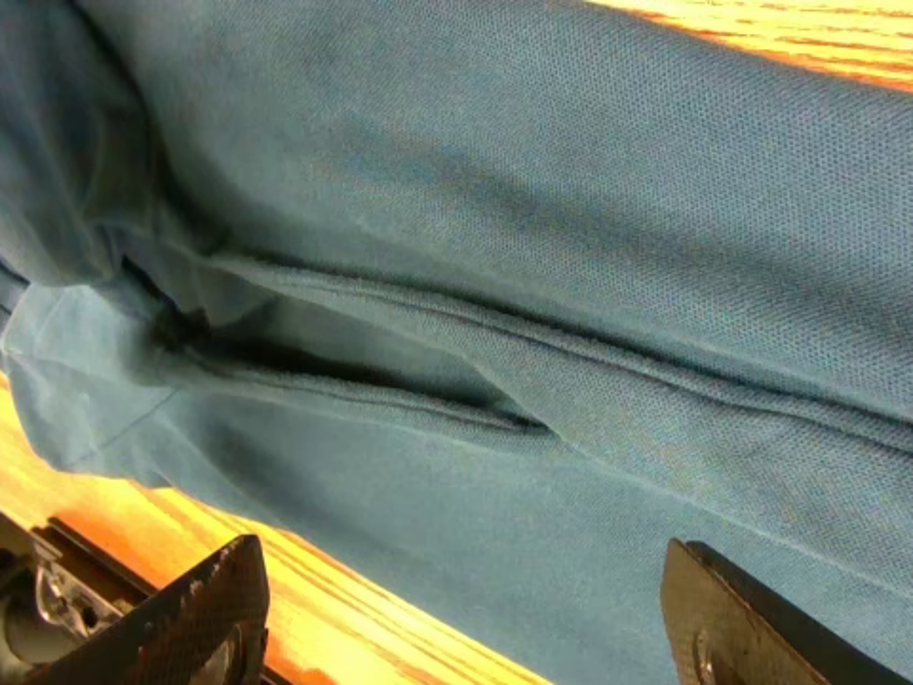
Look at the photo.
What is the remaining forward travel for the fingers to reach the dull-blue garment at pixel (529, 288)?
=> 8.9 cm.
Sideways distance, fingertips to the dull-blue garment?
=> 1.3 cm to the right.
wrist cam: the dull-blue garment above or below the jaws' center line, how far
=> 1.4 cm up.
